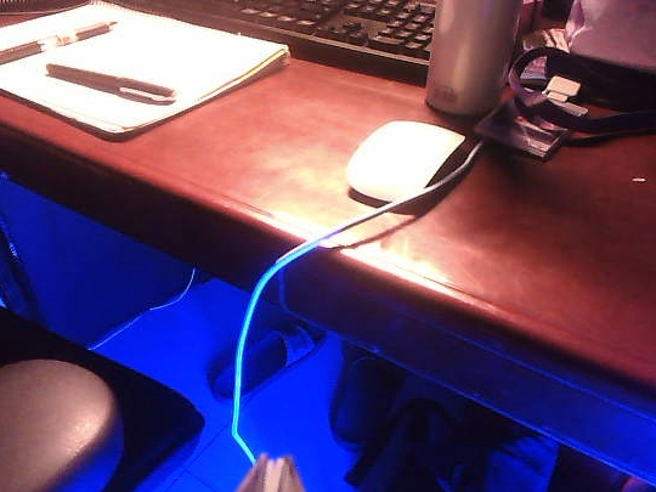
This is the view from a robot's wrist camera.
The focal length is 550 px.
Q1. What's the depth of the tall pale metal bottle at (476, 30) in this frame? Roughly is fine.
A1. around 0.43 m

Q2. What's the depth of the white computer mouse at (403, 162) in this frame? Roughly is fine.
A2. around 0.38 m

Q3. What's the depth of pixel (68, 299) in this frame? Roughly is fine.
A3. around 1.11 m

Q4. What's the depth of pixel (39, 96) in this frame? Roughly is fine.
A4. around 0.48 m

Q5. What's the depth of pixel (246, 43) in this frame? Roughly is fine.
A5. around 0.58 m

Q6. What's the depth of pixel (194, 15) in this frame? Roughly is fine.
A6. around 0.63 m

